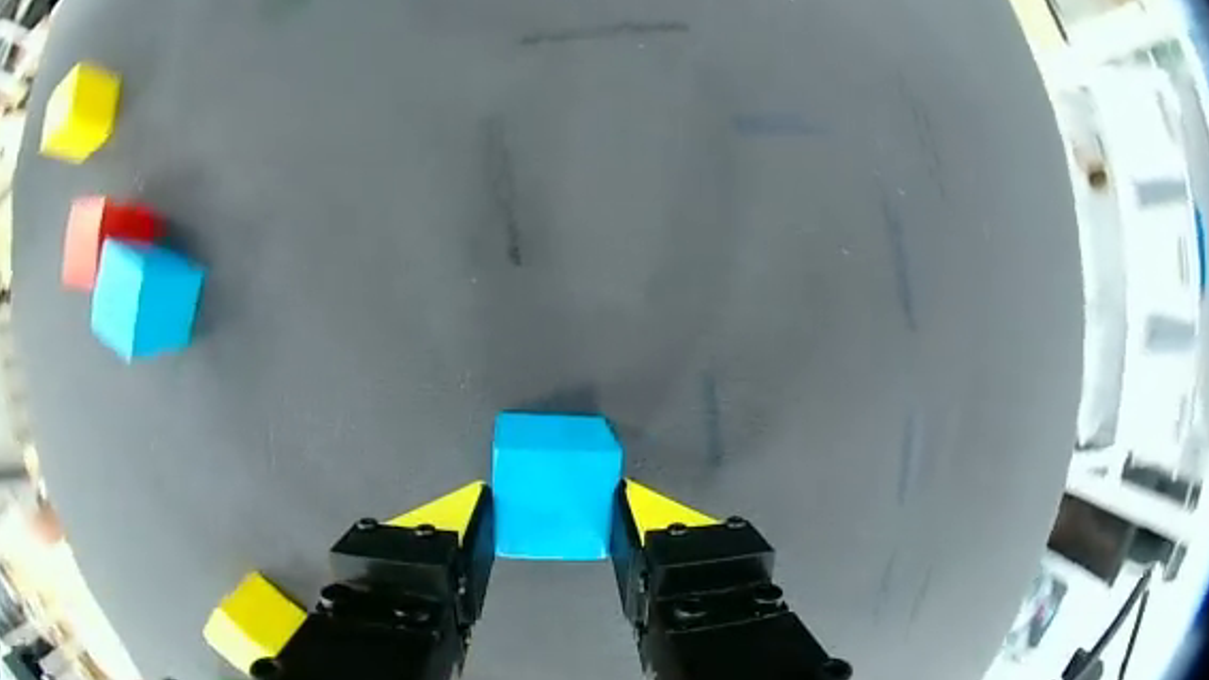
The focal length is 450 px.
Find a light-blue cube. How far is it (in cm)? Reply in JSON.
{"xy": [557, 465], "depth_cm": 9.6}
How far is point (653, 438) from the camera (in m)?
0.12
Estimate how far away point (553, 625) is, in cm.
12.8
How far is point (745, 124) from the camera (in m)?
0.12
